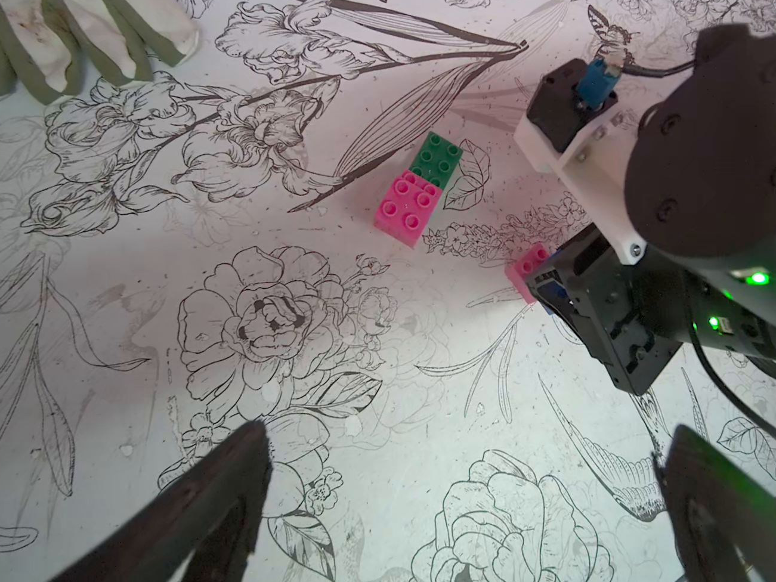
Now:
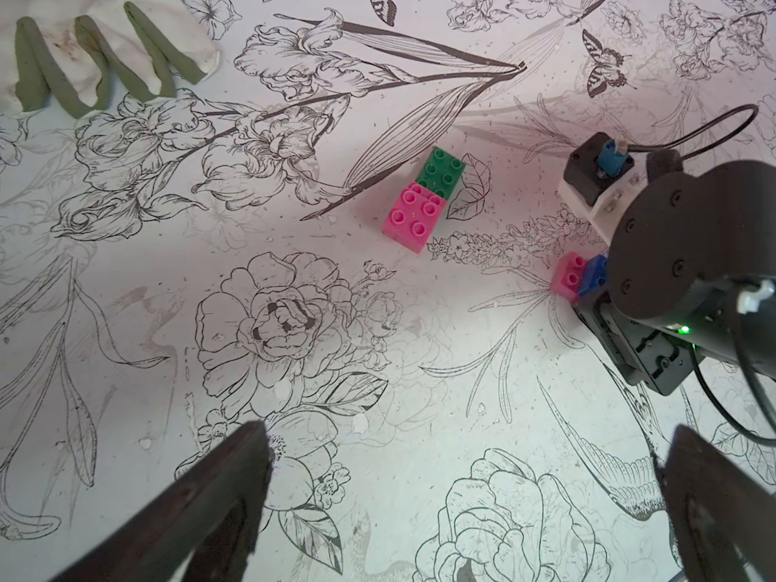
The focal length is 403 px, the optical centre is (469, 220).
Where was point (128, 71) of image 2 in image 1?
[100, 53]
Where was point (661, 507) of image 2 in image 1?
[664, 507]
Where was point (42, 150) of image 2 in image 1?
[9, 139]
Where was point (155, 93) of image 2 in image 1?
[129, 77]
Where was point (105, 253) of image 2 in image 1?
[80, 249]
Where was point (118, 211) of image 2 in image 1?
[93, 204]
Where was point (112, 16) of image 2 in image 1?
out of view
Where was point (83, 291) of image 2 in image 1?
[57, 290]
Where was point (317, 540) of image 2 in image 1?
[309, 548]
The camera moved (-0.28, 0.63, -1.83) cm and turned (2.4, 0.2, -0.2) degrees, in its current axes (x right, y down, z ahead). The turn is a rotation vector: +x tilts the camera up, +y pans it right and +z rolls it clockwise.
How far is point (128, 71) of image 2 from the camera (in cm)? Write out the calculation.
Same point in image 1: (100, 53)
Lens distortion: small, but non-square pixels can throw off triangulation
Depth: about 30.7 cm
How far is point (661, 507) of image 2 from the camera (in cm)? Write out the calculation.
Same point in image 1: (664, 507)
Lens distortion: small, but non-square pixels can throw off triangulation
Depth: about 30.5 cm
